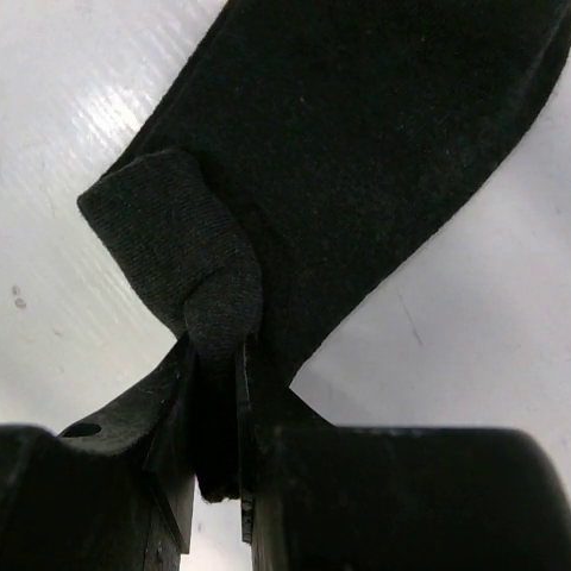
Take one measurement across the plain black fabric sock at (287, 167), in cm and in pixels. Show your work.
Actual size ≈ 9.0 cm
Endpoints: (178, 79), (403, 260)
Apparent size = √((403 - 178)² + (260 - 79)²) = 289 px
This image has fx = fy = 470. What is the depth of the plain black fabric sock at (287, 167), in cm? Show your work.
Depth = focal length · actual size / apparent size = 470 · 9.0 / 289 = 14.6 cm
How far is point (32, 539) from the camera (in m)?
0.037
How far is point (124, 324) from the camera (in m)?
0.173
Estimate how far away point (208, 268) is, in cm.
13.3
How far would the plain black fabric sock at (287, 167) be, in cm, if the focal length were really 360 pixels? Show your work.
Depth = focal length · actual size / apparent size = 360 · 9.0 / 289 = 11.2 cm
